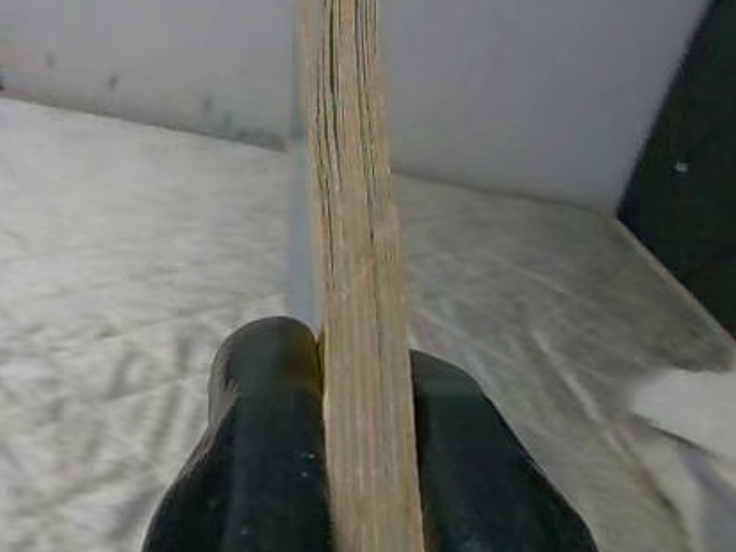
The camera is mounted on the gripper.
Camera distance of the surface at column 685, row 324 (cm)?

About 111.9 cm.

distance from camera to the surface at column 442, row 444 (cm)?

About 6.9 cm.

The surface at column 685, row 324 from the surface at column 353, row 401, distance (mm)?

About 1152 mm.

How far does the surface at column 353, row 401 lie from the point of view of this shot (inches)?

About 2.7 in.

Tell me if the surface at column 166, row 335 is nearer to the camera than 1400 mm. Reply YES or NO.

YES.

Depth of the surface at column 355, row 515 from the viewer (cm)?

About 6.3 cm.

